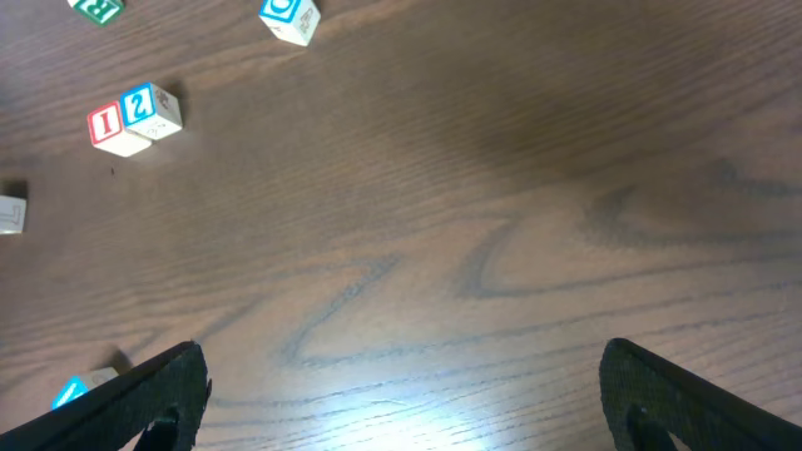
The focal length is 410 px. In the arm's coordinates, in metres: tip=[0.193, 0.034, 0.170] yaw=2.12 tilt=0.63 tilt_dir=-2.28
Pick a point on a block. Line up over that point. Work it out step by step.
Block: at (291, 24)
Going straight down, the gripper lands at: (457, 321)
Error right in the image ≈ -0.115 m
Error up in the image ≈ 0.212 m
Image right, in the arm's axes = (cos(yaw), sin(yaw)) = (cos(2.12), sin(2.12)) = (-0.522, 0.853)
Image up, in the arm's axes = (-sin(yaw), cos(yaw)) = (-0.853, -0.522)
Move = error right × image right + error up × image up = -0.115 × (-0.522, 0.853) + 0.212 × (-0.853, -0.522) = (-0.121, -0.209) m
New position = tip + move = (0.193, 0.034) + (-0.121, -0.209) = (0.072, -0.175) m
Length of the move = √((-0.121)² + (-0.209)²) = 0.241 m
Lined up to begin with (within 0.02 m)? 0.241 ≥ 0.02, so no
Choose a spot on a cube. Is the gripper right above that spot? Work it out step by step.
Cube: at (152, 113)
Going straight down, the gripper lands at: (457, 321)
Error right in the image ≈ -0.225 m
Error up in the image ≈ 0.151 m
Image right, in the arm's axes = (cos(yaw), sin(yaw)) = (cos(2.12), sin(2.12)) = (-0.522, 0.853)
Image up, in the arm's axes = (-sin(yaw), cos(yaw)) = (-0.853, -0.522)
Move = error right × image right + error up × image up = -0.225 × (-0.522, 0.853) + 0.151 × (-0.853, -0.522) = (-0.011, -0.271) m
New position = tip + move = (0.193, 0.034) + (-0.011, -0.271) = (0.182, -0.237) m
Length of the move = √((-0.011)² + (-0.271)²) = 0.271 m
Lined up (within 0.02 m)? 0.271 ≥ 0.02, so no
